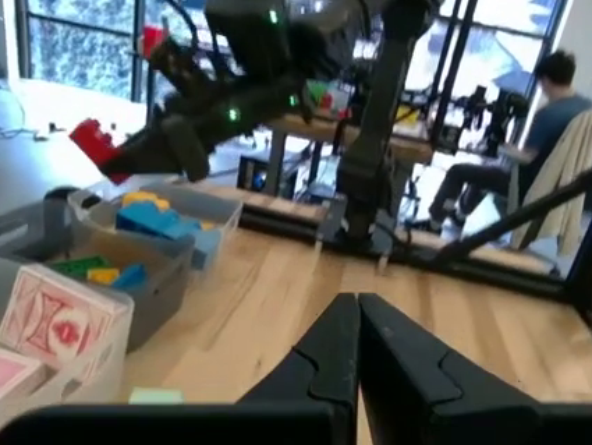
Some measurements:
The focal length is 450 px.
<question>What's the range from the camera to pixel column 350, row 322?</question>
<answer>It's roughly 8.5 cm from the lens.</answer>
<question>What's the camera depth reading for pixel column 426, row 250?</question>
<answer>About 75.1 cm from the camera.</answer>
<question>Let me know the depth of pixel column 254, row 249.</question>
<answer>70.2 cm, roughly.</answer>
